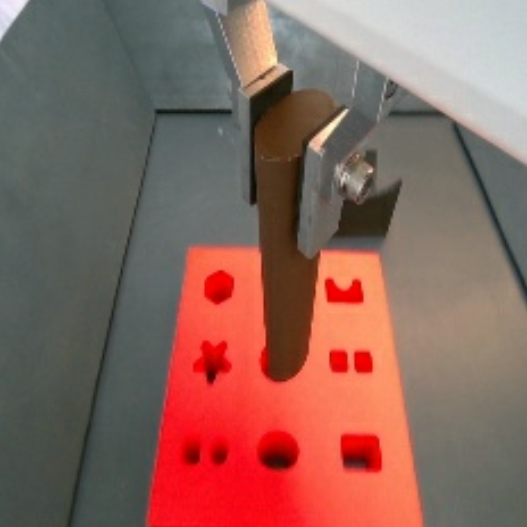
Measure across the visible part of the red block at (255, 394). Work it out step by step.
True size ~ 22.5 cm
Opposite edges: (169, 392), (402, 400)
Size in the image = sqrt((402 - 169)**2 + (400 - 392)**2) = 233 px
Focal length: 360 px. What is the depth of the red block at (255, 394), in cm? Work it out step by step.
Depth = focal length * true size / size in the image = 360 * 22.5 / 233 = 34.8 cm
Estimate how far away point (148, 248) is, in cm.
49.2
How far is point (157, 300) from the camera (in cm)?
45.2
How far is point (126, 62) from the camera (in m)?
0.606
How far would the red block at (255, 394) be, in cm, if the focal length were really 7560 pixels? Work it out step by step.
Depth = focal length * true size / size in the image = 7560 * 22.5 / 233 = 730.0 cm
